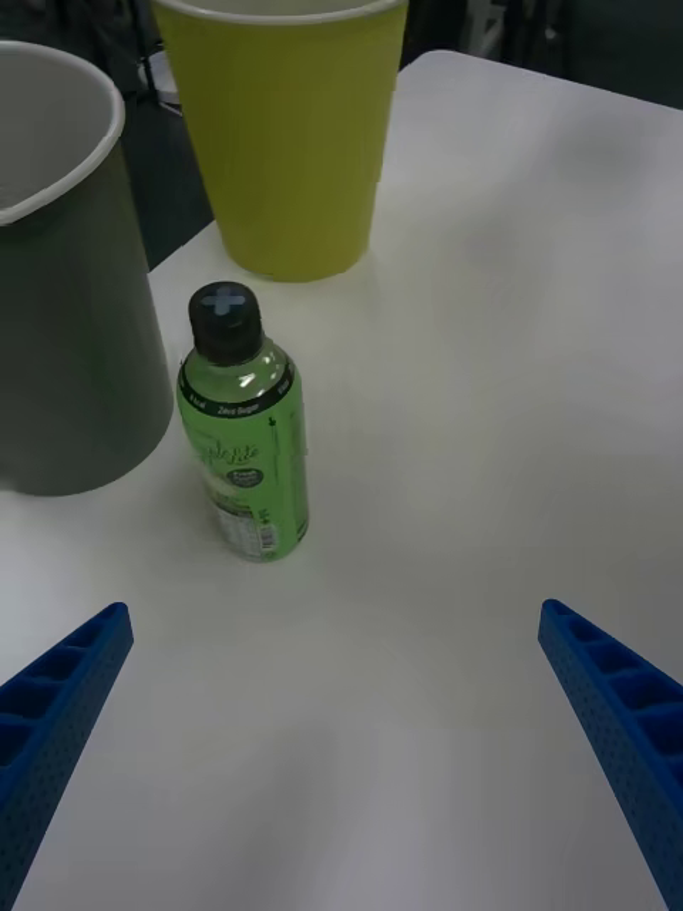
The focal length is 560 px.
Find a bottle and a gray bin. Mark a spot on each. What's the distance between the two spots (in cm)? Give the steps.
Bottle: pixel (242, 406), depth ≈ 25.8 cm
Gray bin: pixel (84, 377), depth ≈ 34.0 cm
Offset across the image ≈ 11.4 cm
Depth offset = 34.0 - 25.8 = 8.2 cm
Distance = √(offset across the image² + depth offset²) = √(11.4² + 8.2²) = 14.0 cm
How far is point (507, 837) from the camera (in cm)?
30.6
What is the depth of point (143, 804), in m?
0.311
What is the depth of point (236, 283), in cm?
24.4
